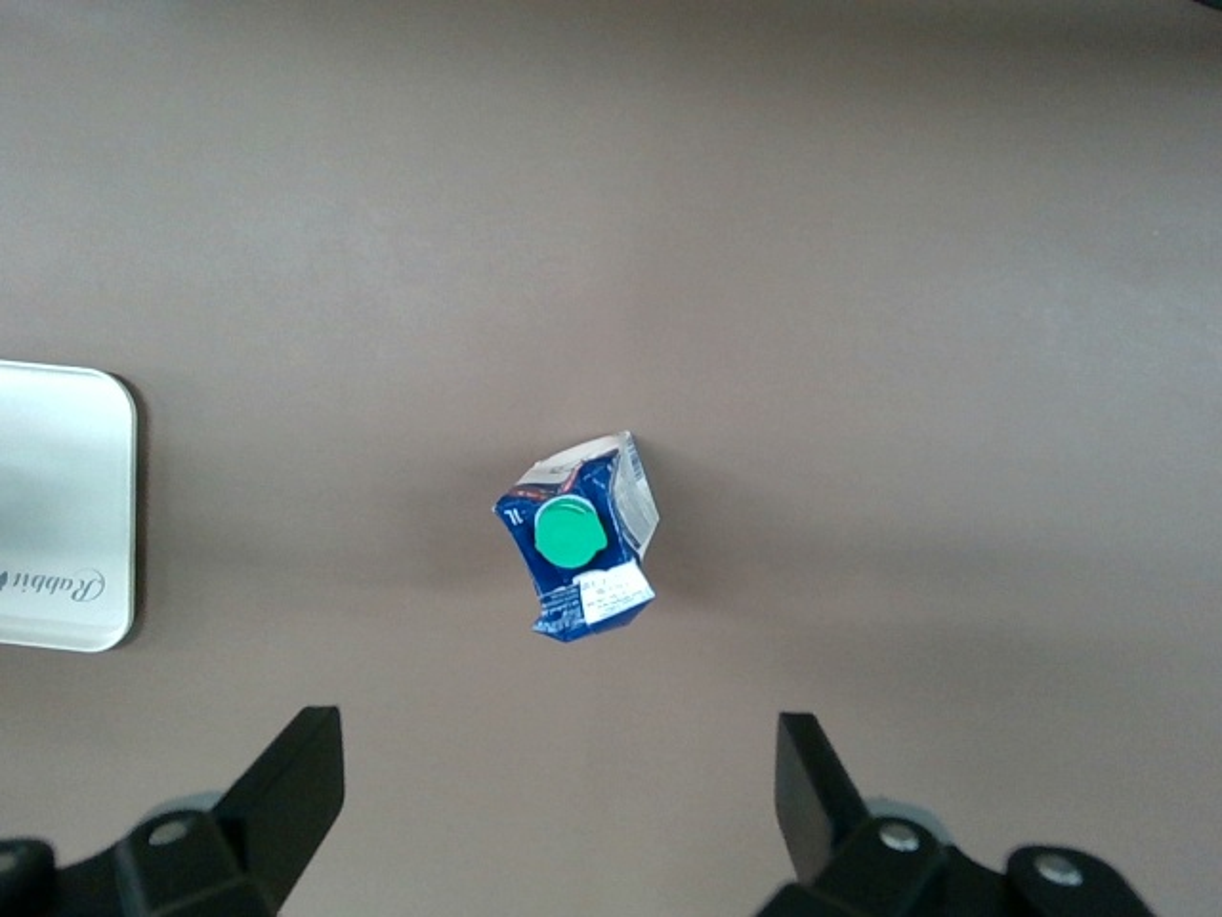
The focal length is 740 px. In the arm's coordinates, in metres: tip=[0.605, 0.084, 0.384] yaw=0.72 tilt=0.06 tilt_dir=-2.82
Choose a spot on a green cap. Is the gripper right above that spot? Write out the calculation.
Green cap: at (569, 535)
Spot straight below the gripper: (612, 552)
Error right in the image ≈ -0.020 m
Error up in the image ≈ 0.008 m
Image right, in the arm's axes = (cos(yaw), sin(yaw)) = (cos(0.72), sin(0.72)) = (0.752, 0.659)
Image up, in the arm's axes = (-sin(yaw), cos(yaw)) = (-0.659, 0.752)
Move = error right * image right + error up * image up = -0.020 * (0.752, 0.659) + 0.008 * (-0.659, 0.752) = (-0.020, -0.007) m
Target = tip + move = (0.605, 0.084) + (-0.020, -0.007) = (0.585, 0.077) m
Distance to move = sqrt((-0.020)^2 + (-0.007)^2) = 0.021 m
Lined up (within 0.02 m)? 0.021 >= 0.02, so no
